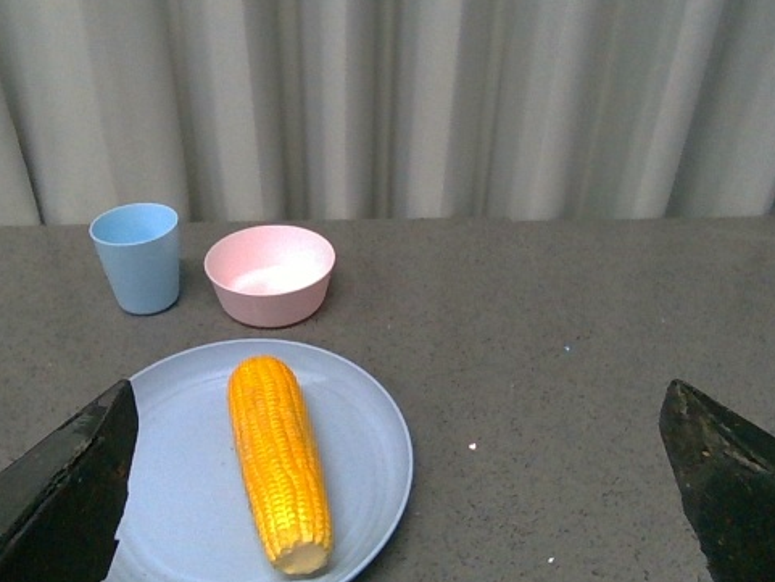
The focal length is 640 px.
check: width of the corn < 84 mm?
yep

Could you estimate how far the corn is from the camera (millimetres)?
around 378 mm

